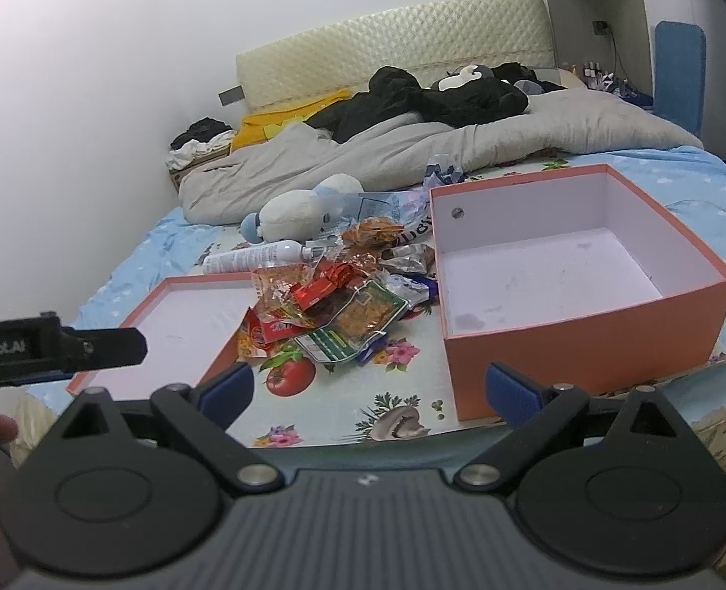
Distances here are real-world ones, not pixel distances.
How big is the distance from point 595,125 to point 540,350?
0.801 meters

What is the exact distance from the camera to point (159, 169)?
1.868m

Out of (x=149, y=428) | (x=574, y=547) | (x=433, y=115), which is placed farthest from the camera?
(x=433, y=115)

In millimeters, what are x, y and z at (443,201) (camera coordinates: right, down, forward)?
(127, -147, 577)

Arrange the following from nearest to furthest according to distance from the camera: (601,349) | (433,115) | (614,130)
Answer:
(601,349) < (614,130) < (433,115)

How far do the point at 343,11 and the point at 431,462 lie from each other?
223.7 cm

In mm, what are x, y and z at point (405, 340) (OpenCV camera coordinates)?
(55, 59, 486)

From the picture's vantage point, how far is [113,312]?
0.777 metres

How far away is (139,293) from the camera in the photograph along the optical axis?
2.678 feet

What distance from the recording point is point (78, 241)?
1.310 m

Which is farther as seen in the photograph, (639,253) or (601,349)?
(639,253)

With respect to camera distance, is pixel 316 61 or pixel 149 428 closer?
pixel 149 428

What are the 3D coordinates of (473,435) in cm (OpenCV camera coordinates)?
(10.8, 13.9, 34.5)

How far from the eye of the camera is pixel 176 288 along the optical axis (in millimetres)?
769

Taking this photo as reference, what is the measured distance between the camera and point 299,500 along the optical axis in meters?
0.051

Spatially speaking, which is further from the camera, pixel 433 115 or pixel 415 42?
pixel 415 42

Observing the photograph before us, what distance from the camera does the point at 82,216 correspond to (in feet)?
4.365

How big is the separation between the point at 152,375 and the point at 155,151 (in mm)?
1798

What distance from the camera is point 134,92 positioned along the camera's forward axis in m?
1.599

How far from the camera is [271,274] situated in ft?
2.095

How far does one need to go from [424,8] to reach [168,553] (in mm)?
2255

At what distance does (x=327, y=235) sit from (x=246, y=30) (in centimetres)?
192.6

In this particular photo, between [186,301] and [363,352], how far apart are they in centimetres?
44.3
